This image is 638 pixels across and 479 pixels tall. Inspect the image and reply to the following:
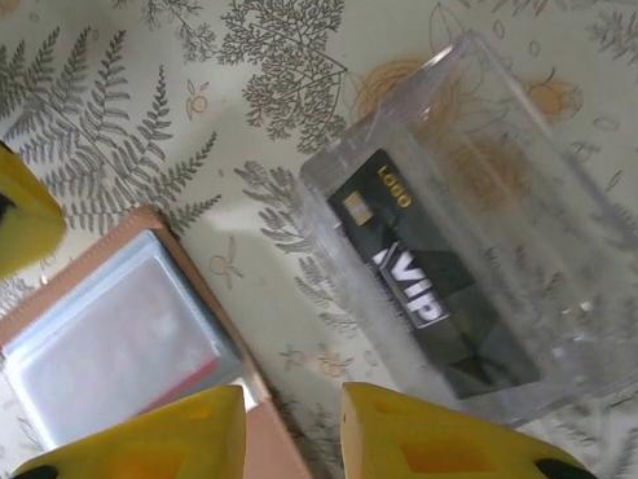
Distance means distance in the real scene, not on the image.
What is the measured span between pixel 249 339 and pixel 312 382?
0.03 meters

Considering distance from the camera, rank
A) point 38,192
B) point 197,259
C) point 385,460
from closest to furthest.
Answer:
1. point 385,460
2. point 38,192
3. point 197,259

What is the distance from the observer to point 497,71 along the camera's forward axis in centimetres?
20.2

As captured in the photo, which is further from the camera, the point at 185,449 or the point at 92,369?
the point at 92,369

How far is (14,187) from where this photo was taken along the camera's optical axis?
17.9cm

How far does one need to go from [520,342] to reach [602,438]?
72 millimetres

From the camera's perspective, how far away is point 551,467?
6.4 cm

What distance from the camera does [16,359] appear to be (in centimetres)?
22.5

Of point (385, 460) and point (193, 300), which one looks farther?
point (193, 300)

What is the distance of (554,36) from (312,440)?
0.618 ft

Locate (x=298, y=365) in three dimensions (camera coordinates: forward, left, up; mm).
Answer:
(214, 9, -53)

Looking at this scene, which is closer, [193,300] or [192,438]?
[192,438]

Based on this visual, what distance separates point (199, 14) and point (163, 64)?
2.8 cm

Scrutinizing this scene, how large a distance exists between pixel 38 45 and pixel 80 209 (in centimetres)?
8.9

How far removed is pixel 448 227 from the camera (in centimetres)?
16.2

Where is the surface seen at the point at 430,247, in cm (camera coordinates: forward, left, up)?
(16.4, -3.5, -0.2)

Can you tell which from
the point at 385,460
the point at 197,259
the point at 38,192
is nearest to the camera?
the point at 385,460

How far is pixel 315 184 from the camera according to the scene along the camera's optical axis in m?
0.21

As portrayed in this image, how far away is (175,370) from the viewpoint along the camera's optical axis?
0.21 m

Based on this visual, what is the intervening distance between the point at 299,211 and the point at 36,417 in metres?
0.15

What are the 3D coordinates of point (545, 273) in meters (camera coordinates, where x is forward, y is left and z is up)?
(0.197, -0.086, -0.013)

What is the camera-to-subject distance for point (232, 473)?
77 mm

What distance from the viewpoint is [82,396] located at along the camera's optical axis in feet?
0.71
